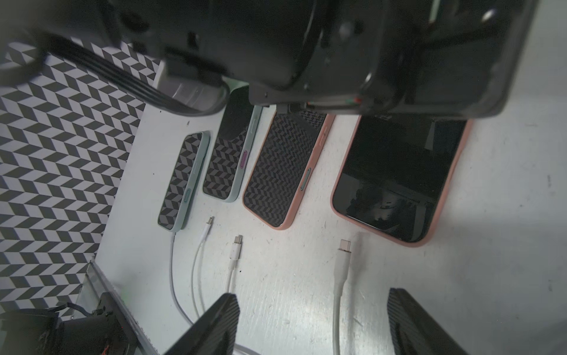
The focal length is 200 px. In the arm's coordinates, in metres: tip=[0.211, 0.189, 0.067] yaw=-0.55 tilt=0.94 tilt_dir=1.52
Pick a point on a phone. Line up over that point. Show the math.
Phone: pixel (399, 178)
Where the gripper would land: (342, 283)
Offset right in the image ≈ 0.046 m
Offset up in the image ≈ 0.063 m
Image right, in the arm's axes = (cos(yaw), sin(yaw)) = (cos(-0.55), sin(-0.55)) = (0.853, -0.523)
Image up, in the arm's axes = (-sin(yaw), cos(yaw)) = (0.523, 0.853)
Move = offset right × image right + offset up × image up = 0.046 × (0.853, -0.523) + 0.063 × (0.523, 0.853) = (0.072, 0.030) m
Goal = tip + move = (0.211, 0.189) + (0.072, 0.030) = (0.283, 0.219) m
Length of the move = √(0.072² + 0.030²) = 0.078 m
Lined up to begin with (within 0.02 m)? 0.078 ≥ 0.02, so no
